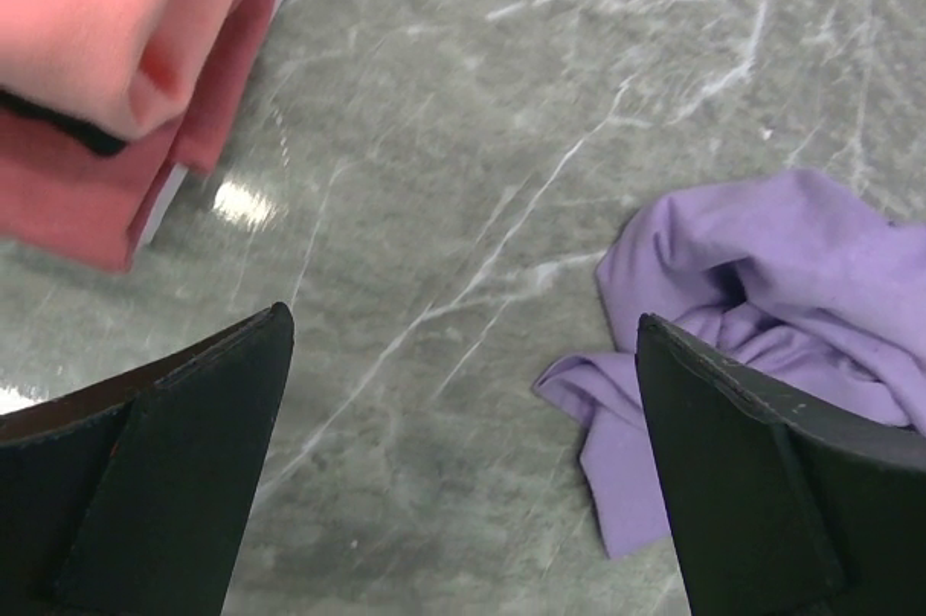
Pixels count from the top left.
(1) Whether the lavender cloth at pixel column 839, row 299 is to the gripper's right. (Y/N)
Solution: Y.
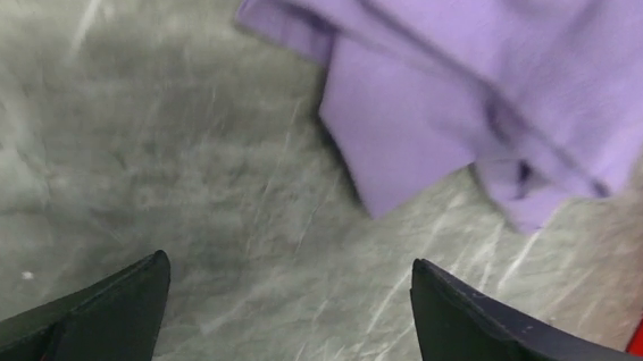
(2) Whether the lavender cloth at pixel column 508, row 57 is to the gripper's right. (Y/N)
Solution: Y.
